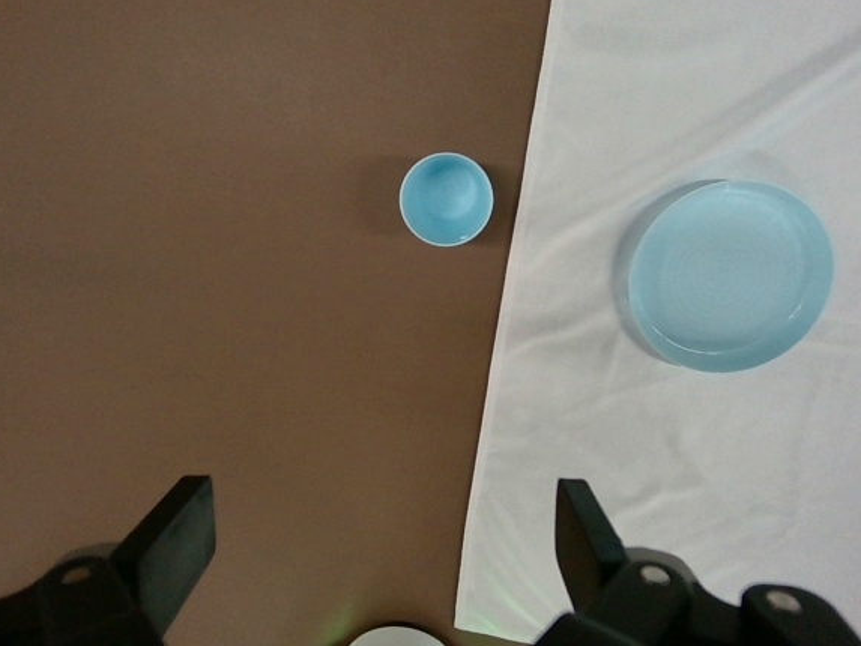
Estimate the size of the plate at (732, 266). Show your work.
True span ≈ 18.6 cm
Opposite edges: (630, 271), (830, 282)
Apparent span = √((830 − 630)² + (282 − 271)²) = 200 px
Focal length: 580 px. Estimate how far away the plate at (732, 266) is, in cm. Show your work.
Distance from the camera = focal length × true span ÷ apparent span = 580 × 18.6 ÷ 200 = 53.9 cm
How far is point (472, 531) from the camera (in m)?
0.645
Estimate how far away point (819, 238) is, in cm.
53.5
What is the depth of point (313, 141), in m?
0.552
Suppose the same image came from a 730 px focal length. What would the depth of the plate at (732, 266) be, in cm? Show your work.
Distance from the camera = focal length × true span ÷ apparent span = 730 × 18.6 ÷ 200 = 67.9 cm
